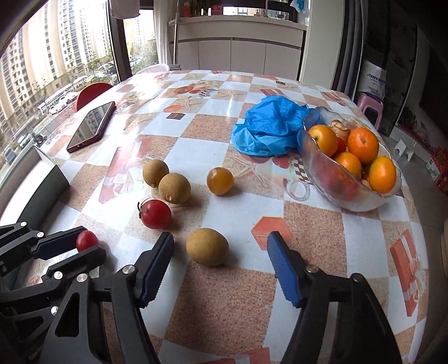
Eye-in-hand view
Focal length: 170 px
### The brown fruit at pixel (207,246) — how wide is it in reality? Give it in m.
0.028 m

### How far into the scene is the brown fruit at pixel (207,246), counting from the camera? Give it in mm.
100 mm

